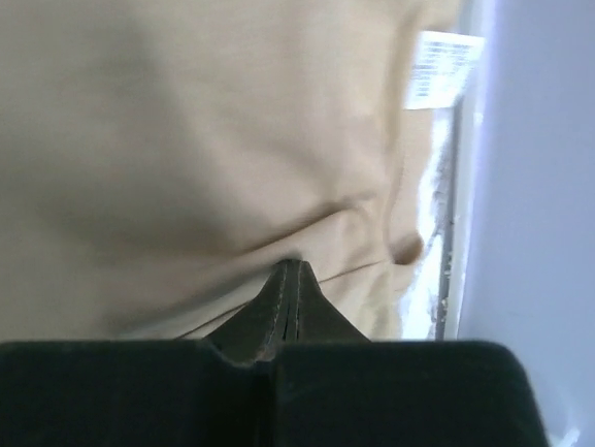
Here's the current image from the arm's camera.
Query: Please compute the straight-line distance between the spot at pixel column 469, row 279 and the spot at pixel column 440, row 108. In inches, please.
Result: 6.2 inches
Query: Checking: how far is the spot at pixel column 114, row 144 from the spot at pixel column 424, row 295? In inches, please.
Result: 8.8 inches
Query: Is the spot at pixel column 469, row 279 further away from the camera than the spot at pixel column 192, row 285? Answer yes or no.
Result: yes
Query: Can you estimate how far the spot at pixel column 32, row 321 is from the spot at pixel column 379, row 70? In inches, please.
Result: 5.6 inches
Query: Please determine whether the spot at pixel column 379, row 70 is closer to the camera than the spot at pixel column 32, row 321. Answer yes or no.
Result: no
